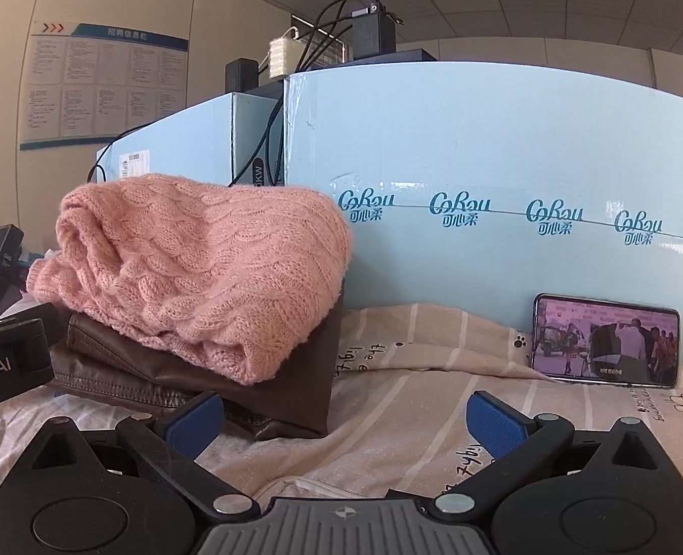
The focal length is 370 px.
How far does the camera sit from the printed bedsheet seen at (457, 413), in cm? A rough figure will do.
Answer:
I'd say 23 centimeters.
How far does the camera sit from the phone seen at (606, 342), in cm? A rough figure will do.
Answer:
I'd say 27 centimeters.
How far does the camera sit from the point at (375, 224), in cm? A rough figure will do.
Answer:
I'd say 35 centimeters.
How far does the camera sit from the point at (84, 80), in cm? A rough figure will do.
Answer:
I'd say 159 centimeters.
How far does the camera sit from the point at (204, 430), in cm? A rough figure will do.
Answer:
I'd say 11 centimeters.
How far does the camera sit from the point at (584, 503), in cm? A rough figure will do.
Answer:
I'd say 5 centimeters.
